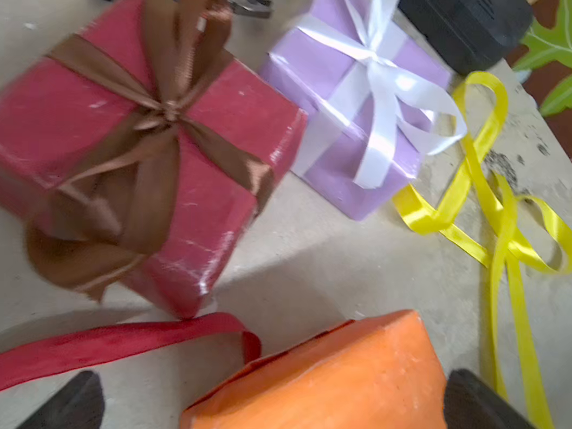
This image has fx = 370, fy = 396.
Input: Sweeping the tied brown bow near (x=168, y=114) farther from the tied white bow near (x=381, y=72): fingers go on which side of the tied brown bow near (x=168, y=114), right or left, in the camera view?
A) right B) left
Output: A
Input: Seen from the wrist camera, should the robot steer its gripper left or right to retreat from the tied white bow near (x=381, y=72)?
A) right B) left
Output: B
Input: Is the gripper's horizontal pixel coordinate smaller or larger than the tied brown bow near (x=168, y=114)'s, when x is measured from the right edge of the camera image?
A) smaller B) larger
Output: A
